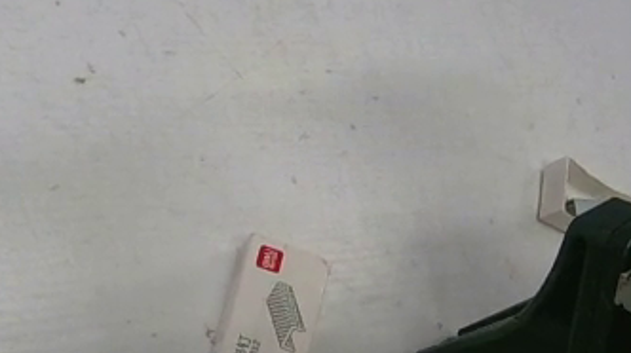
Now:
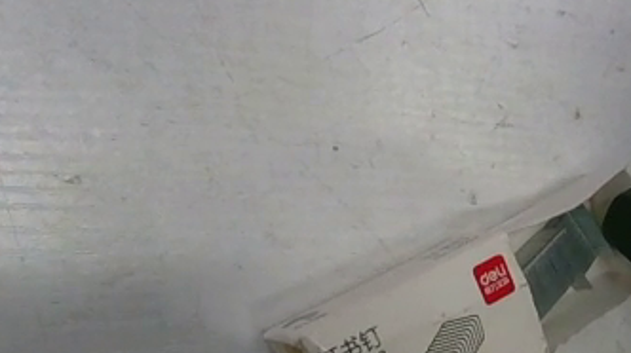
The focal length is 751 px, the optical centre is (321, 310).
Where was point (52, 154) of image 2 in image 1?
[41, 175]
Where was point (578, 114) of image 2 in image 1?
[353, 126]
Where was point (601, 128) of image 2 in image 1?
[370, 132]
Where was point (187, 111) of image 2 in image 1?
[112, 146]
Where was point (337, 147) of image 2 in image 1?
[203, 158]
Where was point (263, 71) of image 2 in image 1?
[152, 121]
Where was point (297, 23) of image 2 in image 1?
[167, 94]
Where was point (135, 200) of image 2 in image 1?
[91, 196]
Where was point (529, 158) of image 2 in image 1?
[326, 154]
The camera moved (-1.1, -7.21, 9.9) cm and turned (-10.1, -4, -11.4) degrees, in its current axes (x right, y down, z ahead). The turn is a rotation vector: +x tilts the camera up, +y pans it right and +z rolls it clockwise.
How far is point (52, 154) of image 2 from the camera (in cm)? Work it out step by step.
In image 1: (41, 175)
Lens distortion: small
Corrected for the turn = (41, 175) rotated by (10.1, 4, 11.4) degrees = (132, -13)
Shift in y = -13 - 154 = -167 px
Pixels from centre = -13 - 310 = -323 px
Depth = (focal length * move down - pixels from centre * move ahead) / shift = (751 * (-7.21) - (-323) * 9.9) / (-167) = (-5414.71 - (-3197.7)) / (-167) = -2217.01 / (-167) = 13.3 cm
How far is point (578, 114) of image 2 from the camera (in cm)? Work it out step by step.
In image 1: (353, 126)
Lens distortion: small
Corrected for the turn = (353, 126) rotated by (10.1, 4, 11.4) degrees = (461, -7)
Shift in y = -7 - 114 = -121 px
Pixels from centre = -7 - 310 = -317 px
Depth = (focal length * move down - pixels from centre * move ahead) / shift = (751 * (-7.21) - (-317) * 9.9) / (-121) = (-5414.71 - (-3138.3)) / (-121) = -2276.41 / (-121) = 18.8 cm
